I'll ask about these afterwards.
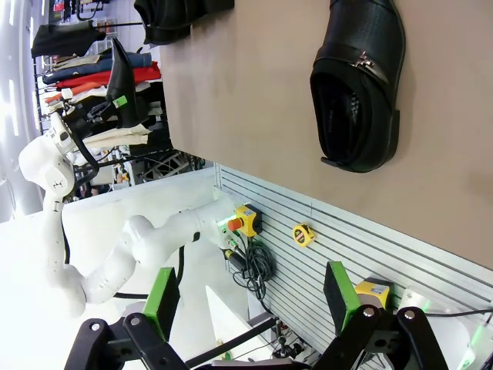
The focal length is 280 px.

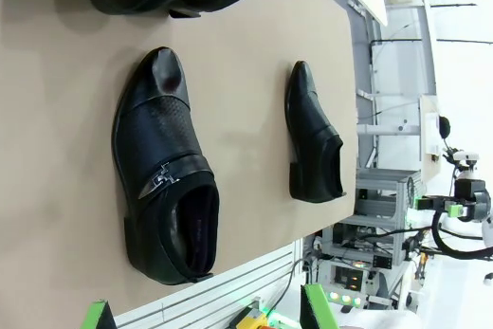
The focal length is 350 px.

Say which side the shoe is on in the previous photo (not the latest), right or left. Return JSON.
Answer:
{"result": "right"}
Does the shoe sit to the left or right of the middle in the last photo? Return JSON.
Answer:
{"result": "left"}
